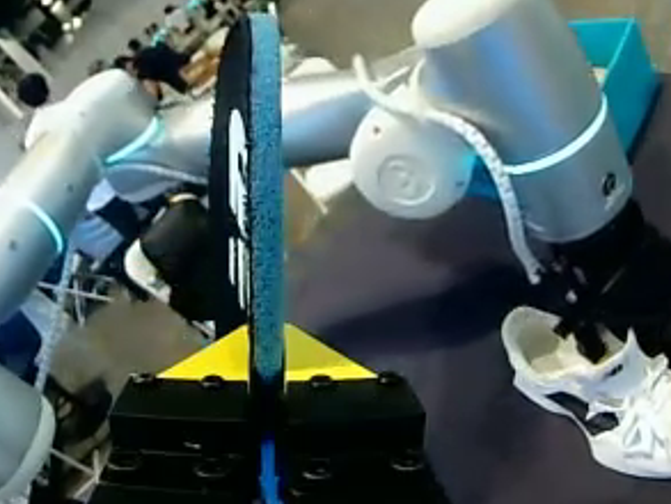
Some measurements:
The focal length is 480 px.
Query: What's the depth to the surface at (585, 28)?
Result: 26.0 in
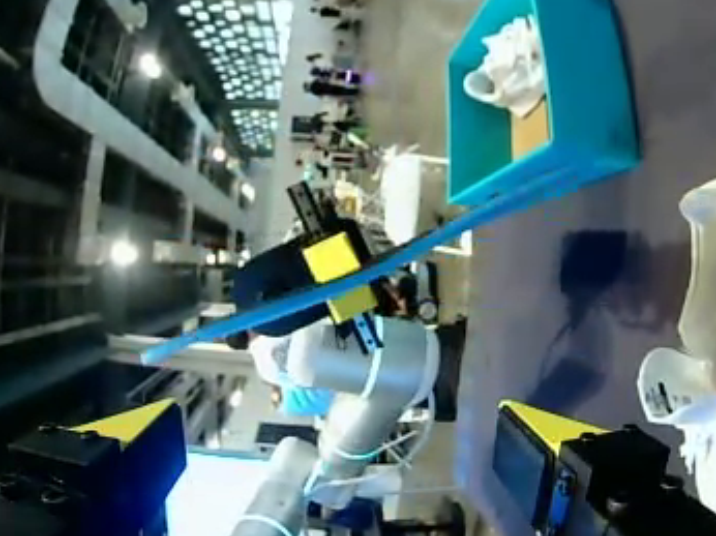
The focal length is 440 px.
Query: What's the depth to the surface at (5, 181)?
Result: 153.4 in
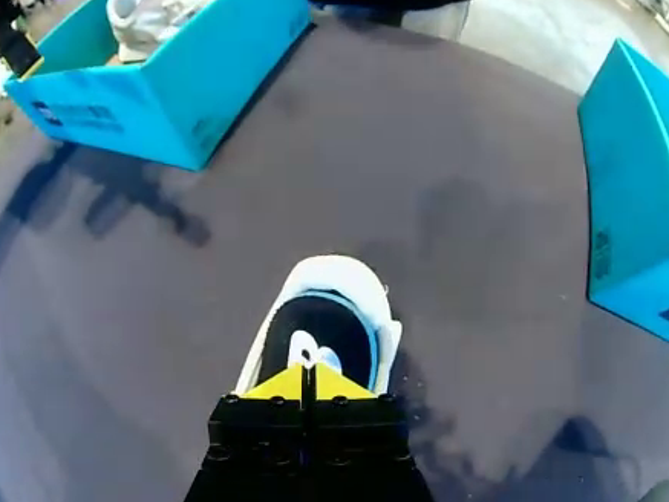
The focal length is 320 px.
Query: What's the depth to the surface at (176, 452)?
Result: 8.1 in
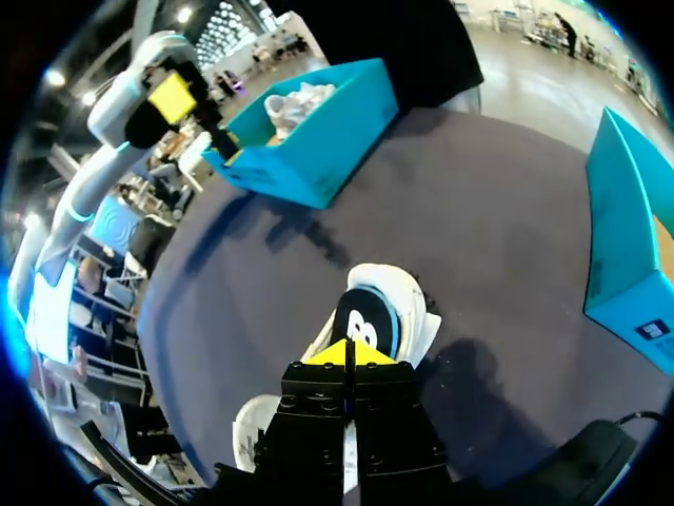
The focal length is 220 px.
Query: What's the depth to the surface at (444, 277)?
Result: 9.5 in
